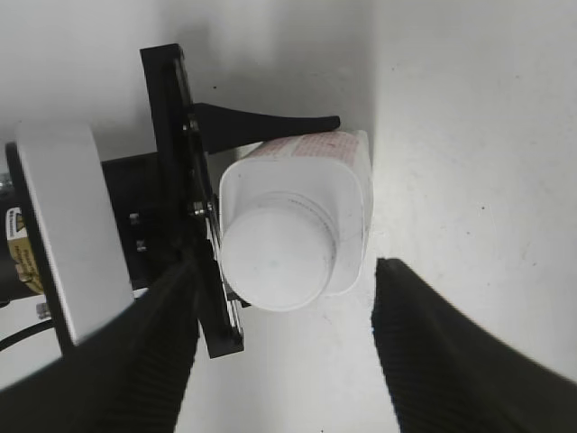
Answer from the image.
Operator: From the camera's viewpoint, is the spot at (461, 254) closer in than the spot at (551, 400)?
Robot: no
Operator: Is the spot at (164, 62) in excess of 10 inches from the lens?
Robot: no
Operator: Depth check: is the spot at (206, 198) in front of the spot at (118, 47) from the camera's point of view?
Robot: yes
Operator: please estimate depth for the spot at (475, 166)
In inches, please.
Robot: It's about 9.5 inches away.
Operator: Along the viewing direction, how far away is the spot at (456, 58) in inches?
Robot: Somewhere near 8.9 inches.
